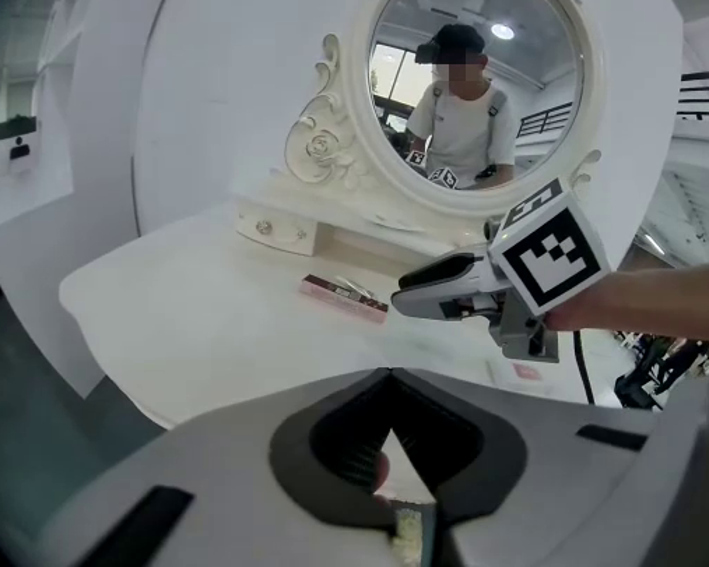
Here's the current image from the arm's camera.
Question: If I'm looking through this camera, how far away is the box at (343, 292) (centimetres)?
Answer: 29 cm

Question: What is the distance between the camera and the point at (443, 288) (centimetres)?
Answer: 17 cm

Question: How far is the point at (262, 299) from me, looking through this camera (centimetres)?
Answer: 27 cm

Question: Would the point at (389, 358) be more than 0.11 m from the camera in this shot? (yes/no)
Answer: yes

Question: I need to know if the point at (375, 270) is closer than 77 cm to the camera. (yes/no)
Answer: yes

